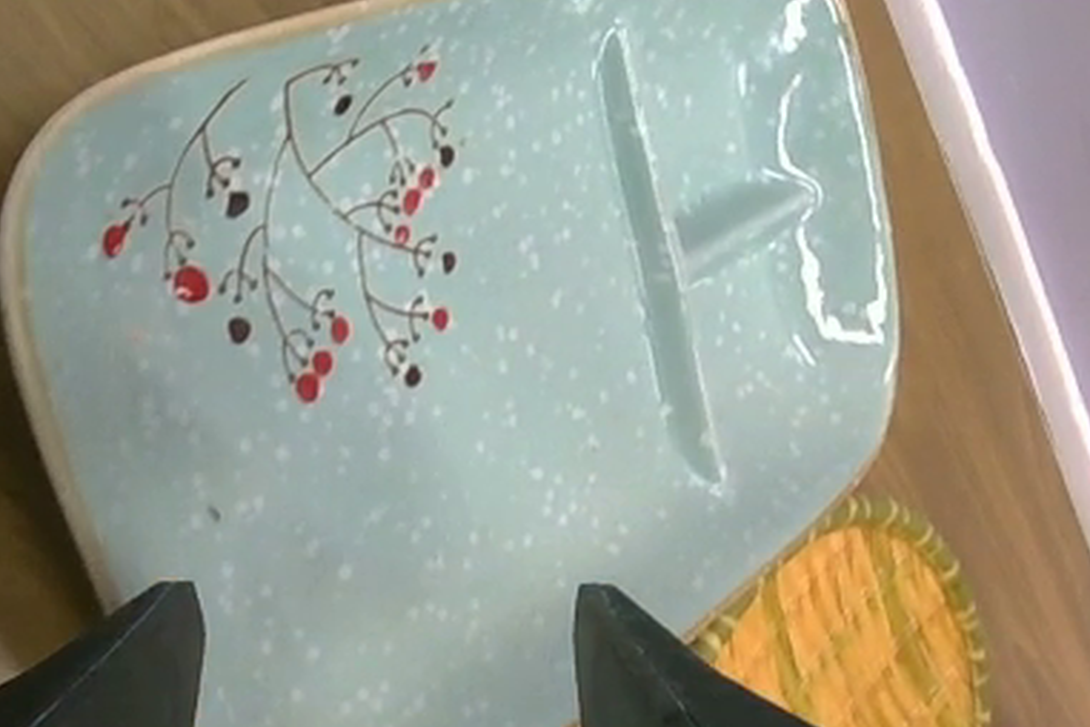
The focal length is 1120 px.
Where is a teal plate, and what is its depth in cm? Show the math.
Pixel: (459, 301)
Opposite edges: (376, 2), (574, 696)
Apparent span = sqrt((574 - 376)^2 + (696 - 2)^2) = 722 px
Real span: about 12.7 cm
Distance = focal length * real span / apparent span = 1120 * 12.7 / 722 = 19.7 cm
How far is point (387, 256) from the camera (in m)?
0.195
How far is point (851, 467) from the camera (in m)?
0.276
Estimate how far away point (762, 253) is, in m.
0.263
